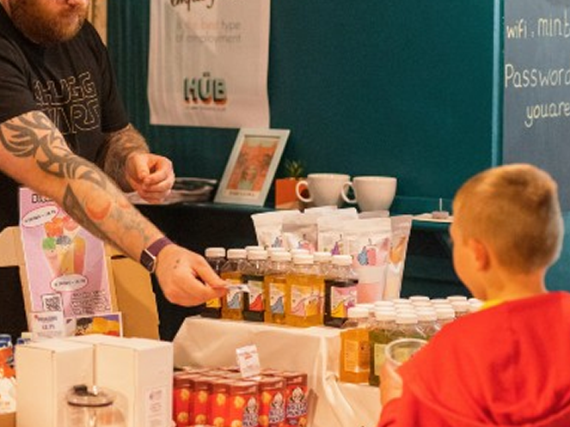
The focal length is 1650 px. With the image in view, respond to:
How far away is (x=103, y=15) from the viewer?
563 centimetres

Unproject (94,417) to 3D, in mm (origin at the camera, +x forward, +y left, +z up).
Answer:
(2996, 347, -372)

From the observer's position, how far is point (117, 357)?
3024 mm

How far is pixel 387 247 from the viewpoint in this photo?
3.88m

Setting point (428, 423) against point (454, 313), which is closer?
point (428, 423)

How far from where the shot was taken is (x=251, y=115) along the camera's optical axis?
5.21 metres

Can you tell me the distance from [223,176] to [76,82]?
4.01 feet

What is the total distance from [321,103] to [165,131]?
73cm

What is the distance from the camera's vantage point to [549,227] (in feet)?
8.76

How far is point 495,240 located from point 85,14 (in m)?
1.56

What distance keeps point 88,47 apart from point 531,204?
1848 millimetres

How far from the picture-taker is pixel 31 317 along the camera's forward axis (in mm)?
3485

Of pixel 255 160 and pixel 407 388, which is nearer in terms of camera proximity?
pixel 407 388

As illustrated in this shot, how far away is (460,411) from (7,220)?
1.57 m

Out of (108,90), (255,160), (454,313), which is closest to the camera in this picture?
(454,313)

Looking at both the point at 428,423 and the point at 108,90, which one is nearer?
the point at 428,423

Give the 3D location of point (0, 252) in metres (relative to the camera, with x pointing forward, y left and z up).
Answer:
(3.65, 0.63, -0.09)

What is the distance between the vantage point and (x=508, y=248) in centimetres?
267

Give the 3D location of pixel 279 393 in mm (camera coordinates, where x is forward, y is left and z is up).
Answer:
(3364, 11, -366)

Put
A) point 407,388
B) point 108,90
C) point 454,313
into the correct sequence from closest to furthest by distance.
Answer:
point 407,388, point 454,313, point 108,90

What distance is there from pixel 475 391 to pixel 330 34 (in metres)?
2.45

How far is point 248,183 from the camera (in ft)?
16.9

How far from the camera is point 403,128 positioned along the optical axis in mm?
4772
